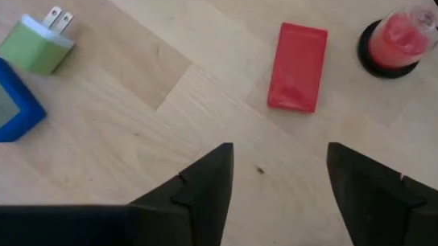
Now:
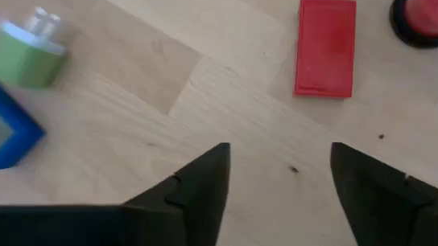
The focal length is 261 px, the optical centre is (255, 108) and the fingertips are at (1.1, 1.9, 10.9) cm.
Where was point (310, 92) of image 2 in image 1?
[281, 104]
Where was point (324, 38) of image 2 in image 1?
[298, 60]
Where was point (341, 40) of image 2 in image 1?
[312, 63]
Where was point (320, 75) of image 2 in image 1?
[291, 91]
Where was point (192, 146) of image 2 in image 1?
[174, 141]
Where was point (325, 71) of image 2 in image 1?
[296, 88]
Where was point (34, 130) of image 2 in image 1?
[37, 111]
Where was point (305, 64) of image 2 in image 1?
[279, 80]
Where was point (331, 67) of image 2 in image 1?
[301, 85]
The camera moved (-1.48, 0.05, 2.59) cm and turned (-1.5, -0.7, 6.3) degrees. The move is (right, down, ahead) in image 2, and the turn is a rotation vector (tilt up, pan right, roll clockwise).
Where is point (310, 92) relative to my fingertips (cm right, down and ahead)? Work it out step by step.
In image 1: (281, 104)
Lens distortion: small
With the camera's turn undone = (281, 104) rotated by (1.5, 0.7, -6.3) degrees = (283, 94)
Disparity in x = 283 - 310 = -27 px
Pixels from centre = 283 - 255 = 28 px
Depth = (focal length * move right - pixels from centre * move ahead) / disparity = (261 * (-1.48) - 28 * 2.59) / (-27) = (-386.28 - 72.52) / (-27) = -458.8 / (-27) = 17.0 cm
Right of the camera = (x - centre x) * depth / focal length = (310 - 255) * 17.0 / 261 = 3.6 cm
Down from the camera = (y - centre y) * depth / focal length = (92 - 108) * 17.0 / 261 = -1.0 cm
From the fingertips = (right, down, depth) - fingertips = (3.6, -1.0, 17.0) - (1.1, 1.9, 10.9) = (2.5, -2.9, 6.1) cm
Would closing now pinch that exact spot? no
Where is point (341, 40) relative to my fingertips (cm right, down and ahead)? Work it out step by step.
In image 1: (312, 63)
Lens distortion: small
With the camera's turn undone = (312, 63) rotated by (1.5, 0.7, -6.3) degrees = (310, 50)
Disparity in x = 310 - 341 = -31 px
Pixels from centre = 310 - 255 = 55 px
Depth = (focal length * move right - pixels from centre * move ahead) / disparity = (261 * (-1.48) - 55 * 2.59) / (-31) = (-386.28 - 142.45) / (-31) = -528.73 / (-31) = 17.1 cm
Right of the camera = (x - centre x) * depth / focal length = (341 - 255) * 17.1 / 261 = 5.6 cm
Down from the camera = (y - centre y) * depth / focal length = (40 - 108) * 17.1 / 261 = -4.5 cm
From the fingertips = (right, down, depth) - fingertips = (5.6, -4.5, 17.1) - (1.1, 1.9, 10.9) = (4.5, -6.4, 6.2) cm
Would closing now pinch that exact spot? no
